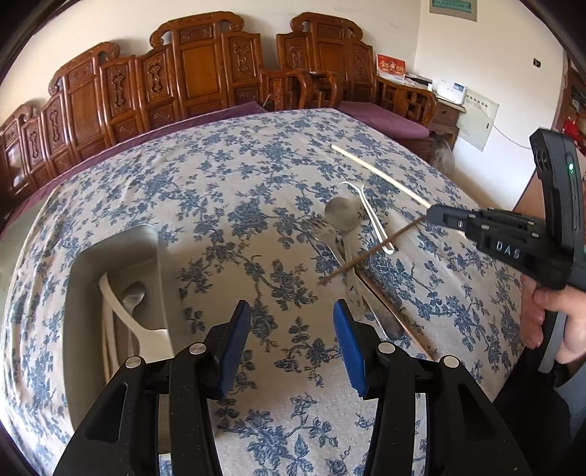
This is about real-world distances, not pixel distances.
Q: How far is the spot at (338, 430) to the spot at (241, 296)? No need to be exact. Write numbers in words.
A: Fifteen centimetres
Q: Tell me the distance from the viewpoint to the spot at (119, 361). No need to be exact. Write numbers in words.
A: Fifteen centimetres
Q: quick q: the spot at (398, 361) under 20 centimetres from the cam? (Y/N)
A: Y
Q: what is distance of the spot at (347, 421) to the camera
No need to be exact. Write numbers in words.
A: Fourteen centimetres
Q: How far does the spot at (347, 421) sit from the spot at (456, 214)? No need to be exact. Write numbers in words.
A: Twenty centimetres
